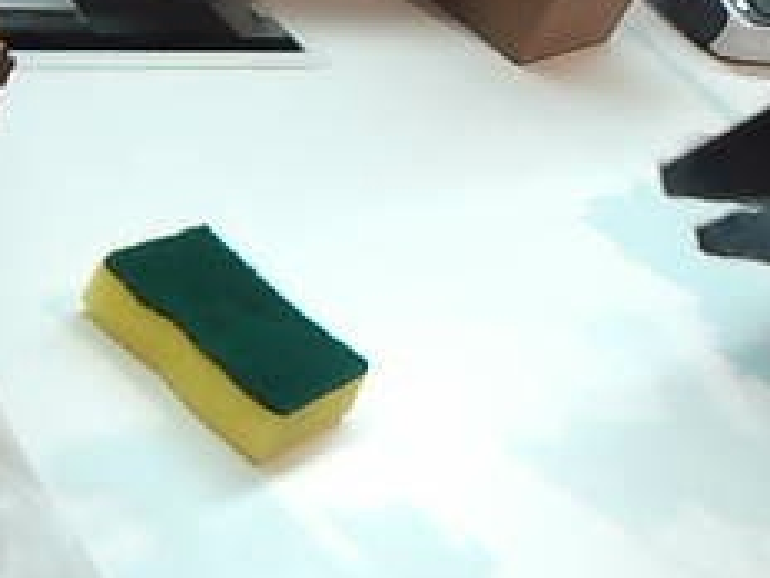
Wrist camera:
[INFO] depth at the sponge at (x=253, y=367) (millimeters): 602
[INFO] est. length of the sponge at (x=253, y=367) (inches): 4.4
